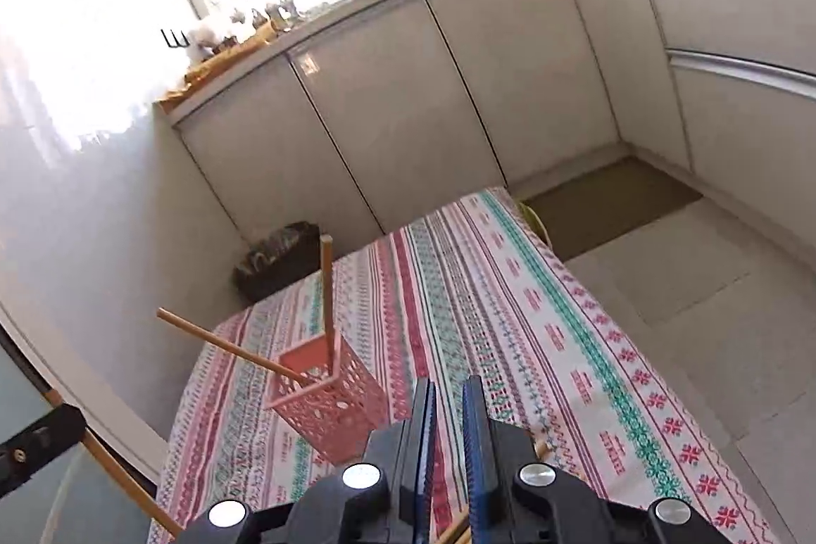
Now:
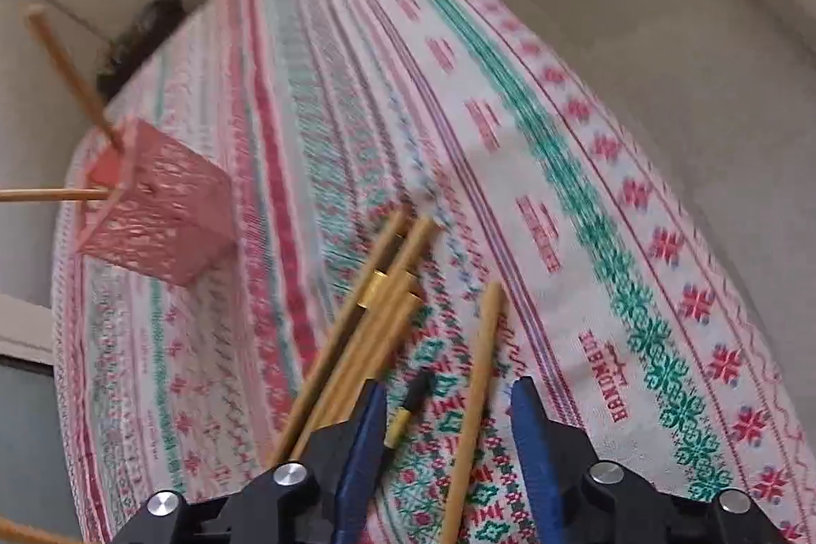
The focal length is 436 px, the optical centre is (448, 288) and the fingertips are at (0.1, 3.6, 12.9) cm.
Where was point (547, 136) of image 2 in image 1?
[621, 393]
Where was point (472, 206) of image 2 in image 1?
[571, 437]
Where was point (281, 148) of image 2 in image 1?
[434, 387]
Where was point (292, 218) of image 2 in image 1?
[440, 434]
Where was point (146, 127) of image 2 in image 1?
[345, 341]
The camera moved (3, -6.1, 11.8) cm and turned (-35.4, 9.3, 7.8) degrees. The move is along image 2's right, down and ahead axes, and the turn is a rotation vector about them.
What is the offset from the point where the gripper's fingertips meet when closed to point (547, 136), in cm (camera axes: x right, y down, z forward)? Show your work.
In image 1: (621, 393)
Lens distortion: too large to triangulate
Depth ≈ 20.9 cm
Right of the camera ≈ 5.0 cm
Down from the camera ≈ -7.8 cm
From the fingertips = (right, down, depth) − fingertips = (5.0, -7.8, 20.9) − (0.1, 3.6, 12.9) = (4.9, -11.4, 8.0) cm
Between the fingers? no
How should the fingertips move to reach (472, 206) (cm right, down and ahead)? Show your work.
In image 1: (571, 437)
Lens distortion: too large to triangulate
Depth ≈ 21.7 cm
Right of the camera = (x − centre x) × depth / focal length = (472 − 448) × 21.7 / 436 = 1.2 cm
Down from the camera = (y − centre y) × depth / focal length = (206 − 288) × 21.7 / 436 = -4.1 cm
From the fingertips = (right, down, depth) − fingertips = (1.2, -4.1, 21.7) − (0.1, 3.6, 12.9) = (1.1, -7.7, 8.8) cm
Between the fingers? no
